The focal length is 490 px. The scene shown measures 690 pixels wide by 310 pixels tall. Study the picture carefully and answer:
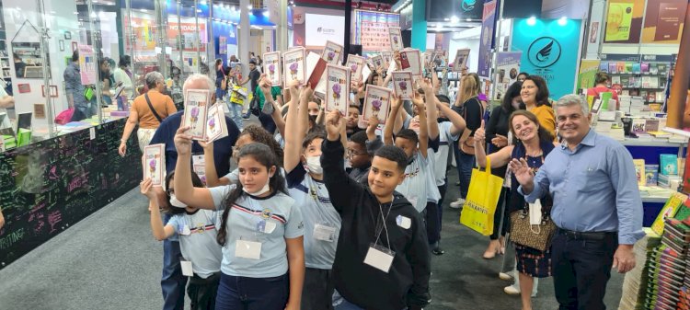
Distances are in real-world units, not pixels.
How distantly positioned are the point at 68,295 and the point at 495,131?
3.97 m

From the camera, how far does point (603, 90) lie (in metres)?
7.60

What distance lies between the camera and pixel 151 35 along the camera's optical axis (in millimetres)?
8539

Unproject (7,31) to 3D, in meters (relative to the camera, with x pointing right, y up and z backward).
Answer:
(-3.99, 1.46, -5.76)

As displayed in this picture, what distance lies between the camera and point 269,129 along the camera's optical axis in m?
4.36

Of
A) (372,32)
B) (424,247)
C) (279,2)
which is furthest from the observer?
(372,32)

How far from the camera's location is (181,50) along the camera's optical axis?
9.53 meters

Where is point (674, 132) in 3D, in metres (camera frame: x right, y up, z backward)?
(2.11, 0.15, -3.11)

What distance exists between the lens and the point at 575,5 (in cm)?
1310

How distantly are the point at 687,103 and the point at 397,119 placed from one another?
186cm

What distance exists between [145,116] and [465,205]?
3952 mm

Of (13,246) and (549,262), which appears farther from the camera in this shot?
(13,246)

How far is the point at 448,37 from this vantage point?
85.5 feet

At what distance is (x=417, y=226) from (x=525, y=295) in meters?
1.66

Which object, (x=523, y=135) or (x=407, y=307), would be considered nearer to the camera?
(x=407, y=307)

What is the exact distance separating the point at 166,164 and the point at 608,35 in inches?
466

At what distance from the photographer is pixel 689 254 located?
2693 mm

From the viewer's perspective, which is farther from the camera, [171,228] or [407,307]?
[171,228]

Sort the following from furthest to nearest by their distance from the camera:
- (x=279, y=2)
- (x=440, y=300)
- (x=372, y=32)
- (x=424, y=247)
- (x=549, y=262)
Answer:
(x=372, y=32) → (x=279, y=2) → (x=440, y=300) → (x=549, y=262) → (x=424, y=247)

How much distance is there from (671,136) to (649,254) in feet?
6.49

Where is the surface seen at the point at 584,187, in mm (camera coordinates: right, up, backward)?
(1326, -178, -2689)

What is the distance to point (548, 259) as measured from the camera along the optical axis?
10.5 ft

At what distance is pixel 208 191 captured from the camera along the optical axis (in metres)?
2.38
